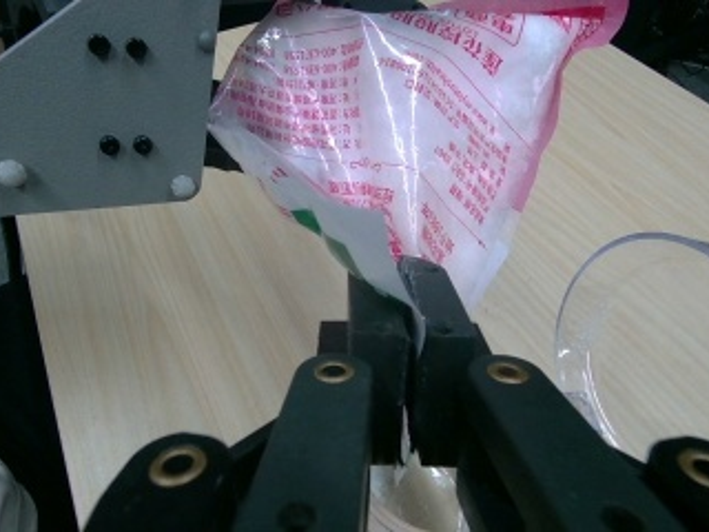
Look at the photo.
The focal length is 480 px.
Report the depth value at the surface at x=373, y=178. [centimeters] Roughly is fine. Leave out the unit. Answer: 12
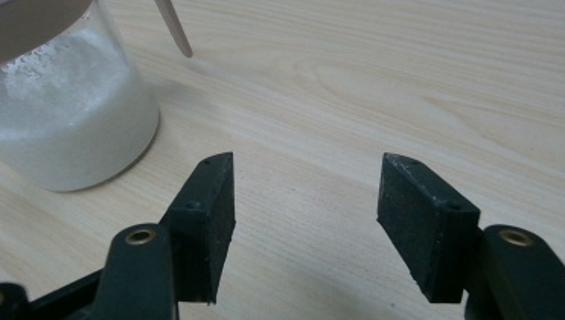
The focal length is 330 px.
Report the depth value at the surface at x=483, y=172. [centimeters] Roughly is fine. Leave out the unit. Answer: 16
